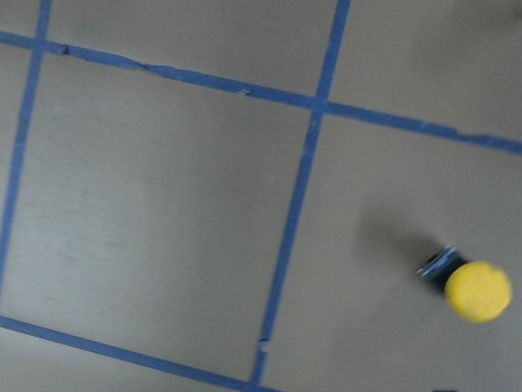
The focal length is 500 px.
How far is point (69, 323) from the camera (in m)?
0.435
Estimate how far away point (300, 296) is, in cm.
40.8
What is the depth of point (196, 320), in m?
0.421
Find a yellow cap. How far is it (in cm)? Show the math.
Position in the image: (479, 288)
Edges: (457, 269), (501, 313)
Size in pixels = sqrt((501 - 457)**2 + (313 - 269)**2) = 62 px
Real size ~ 3.8 cm
Depth = focal length * real size / size in pixels = 500 * 3.8 / 62 = 30.6 cm
